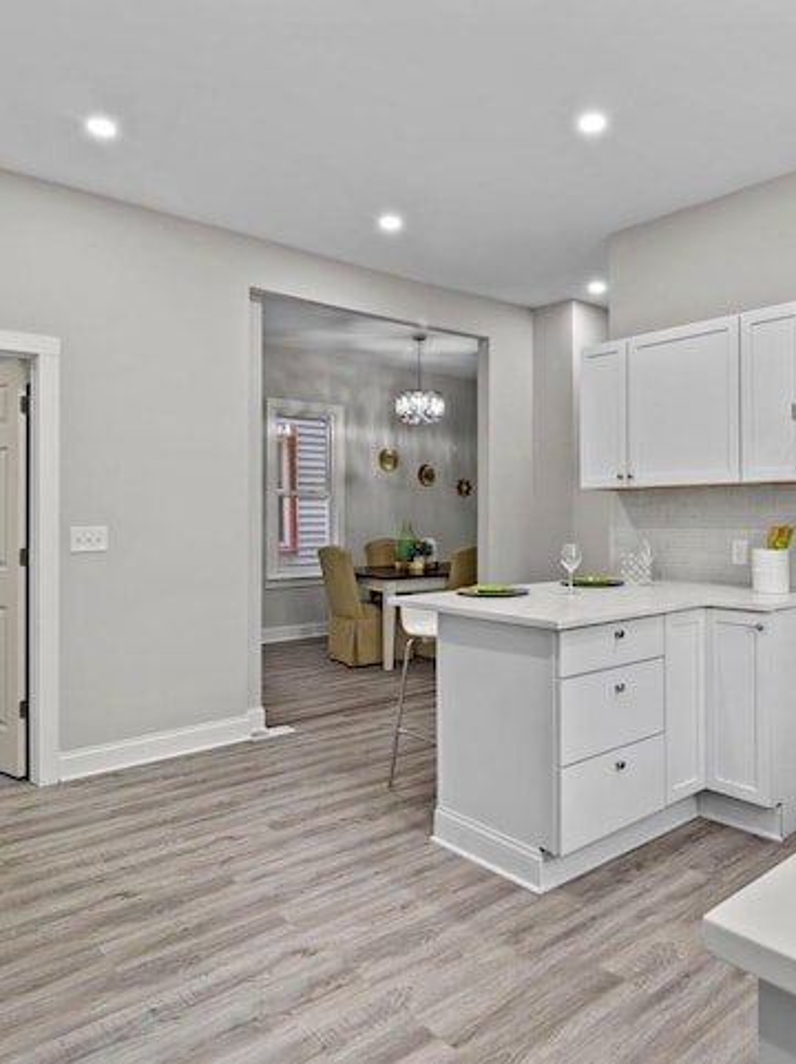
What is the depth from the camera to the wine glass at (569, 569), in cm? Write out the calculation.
Edge pixels: (571, 542), (570, 590)
Actual size parallel to the image plane: about 20.7 cm
Size in the image = sqrt((571 - 570)^2 + (590 - 542)^2) = 48 px
Focal length: about 790 px
Depth = focal length * actual size / size in the image = 790 * 20.7 / 48 = 340.7 cm
